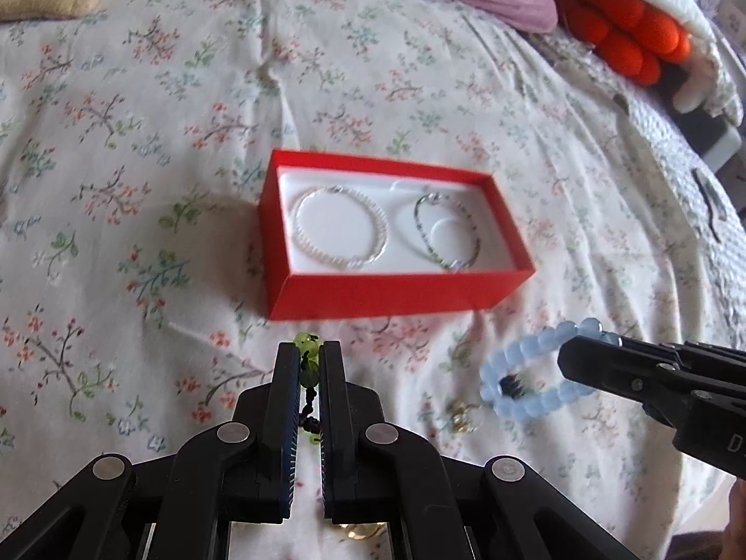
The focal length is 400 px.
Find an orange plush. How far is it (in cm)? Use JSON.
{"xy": [624, 24], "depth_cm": 60.9}
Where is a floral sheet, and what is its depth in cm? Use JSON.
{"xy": [71, 284], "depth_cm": 21.5}
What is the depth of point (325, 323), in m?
0.252
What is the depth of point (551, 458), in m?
0.229
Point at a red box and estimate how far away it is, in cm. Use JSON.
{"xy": [295, 296], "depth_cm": 21.9}
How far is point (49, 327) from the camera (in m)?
0.198
